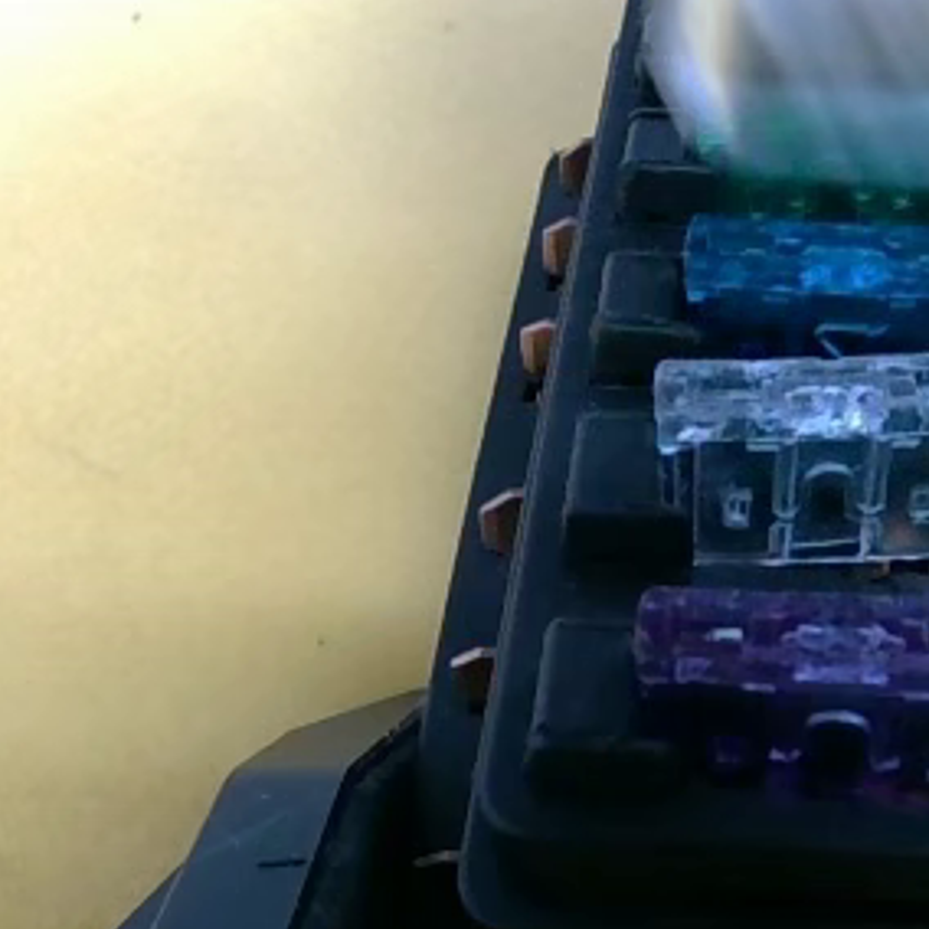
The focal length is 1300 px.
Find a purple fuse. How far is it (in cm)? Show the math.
Pixel: (897, 698)
Endpoints: (840, 797), (849, 595)
Span in the image = √((849 - 840)² + (797 - 595)²) = 202 px
Physical span ≈ 1.0 cm
Depth = focal length · physical span / span in the image = 1300 · 1.0 / 202 = 6.4 cm
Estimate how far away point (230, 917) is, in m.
0.07
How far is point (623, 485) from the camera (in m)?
0.08
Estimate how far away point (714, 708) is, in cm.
6.4
